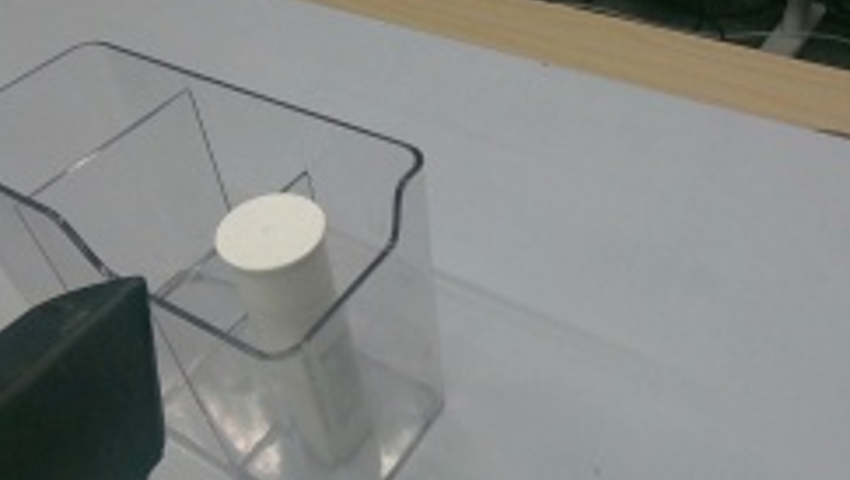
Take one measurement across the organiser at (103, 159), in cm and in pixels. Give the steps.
Real size ≈ 15.9 cm
Edge pixels: (6, 85), (443, 401)
Size in pixels = √((443 − 6)² + (401 − 85)²) = 539 px
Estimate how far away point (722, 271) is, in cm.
28.2
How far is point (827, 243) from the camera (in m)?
0.289
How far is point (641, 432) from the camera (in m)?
0.238
